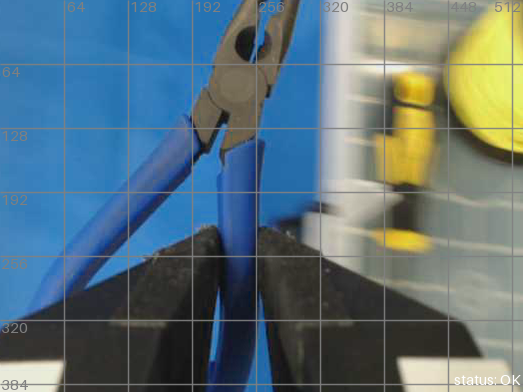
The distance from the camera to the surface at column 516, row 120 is 323 mm.
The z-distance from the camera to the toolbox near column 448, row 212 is 333 mm.
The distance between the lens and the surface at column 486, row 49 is 321 mm.
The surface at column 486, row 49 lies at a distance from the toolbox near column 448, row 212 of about 82 mm.
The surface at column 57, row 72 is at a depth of 346 mm.
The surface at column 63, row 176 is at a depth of 335 mm.
